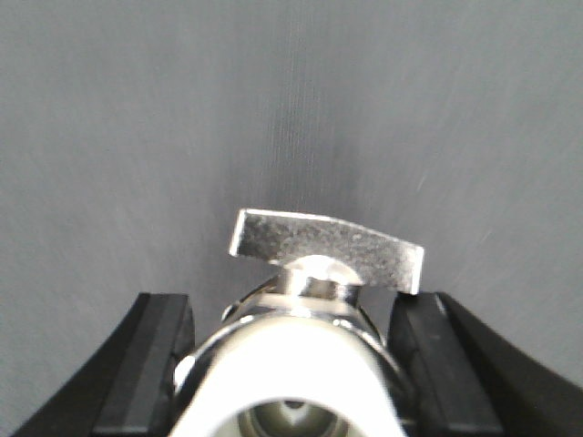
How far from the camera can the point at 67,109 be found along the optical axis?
30.7cm

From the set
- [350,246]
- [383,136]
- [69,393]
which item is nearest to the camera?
[69,393]

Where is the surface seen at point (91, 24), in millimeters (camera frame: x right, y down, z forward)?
(-143, -130, 327)

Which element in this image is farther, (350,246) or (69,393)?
(350,246)

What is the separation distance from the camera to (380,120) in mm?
311

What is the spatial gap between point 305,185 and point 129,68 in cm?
14.9

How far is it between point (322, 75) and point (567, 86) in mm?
172

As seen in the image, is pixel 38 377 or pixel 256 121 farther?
pixel 256 121

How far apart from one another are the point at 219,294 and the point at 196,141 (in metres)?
0.10

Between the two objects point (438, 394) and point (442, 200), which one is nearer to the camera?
point (438, 394)

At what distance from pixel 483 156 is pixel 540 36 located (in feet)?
0.36

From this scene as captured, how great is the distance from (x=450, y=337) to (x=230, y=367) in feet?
0.15

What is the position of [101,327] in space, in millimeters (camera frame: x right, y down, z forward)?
(-111, 72, 266)

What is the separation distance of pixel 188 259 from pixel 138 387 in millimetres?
202

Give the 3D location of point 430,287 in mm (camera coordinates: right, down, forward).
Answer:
(85, 50, 277)

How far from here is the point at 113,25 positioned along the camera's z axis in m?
0.33

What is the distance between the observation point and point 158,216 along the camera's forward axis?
28.7 cm

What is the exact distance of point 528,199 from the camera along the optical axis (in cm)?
29.4

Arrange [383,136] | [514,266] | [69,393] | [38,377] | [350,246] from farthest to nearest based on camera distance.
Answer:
[383,136] > [514,266] > [38,377] > [350,246] > [69,393]

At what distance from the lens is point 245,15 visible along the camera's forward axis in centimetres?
33.2

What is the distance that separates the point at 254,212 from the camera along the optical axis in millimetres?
113

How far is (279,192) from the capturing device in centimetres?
29.5

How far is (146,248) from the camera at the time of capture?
281mm
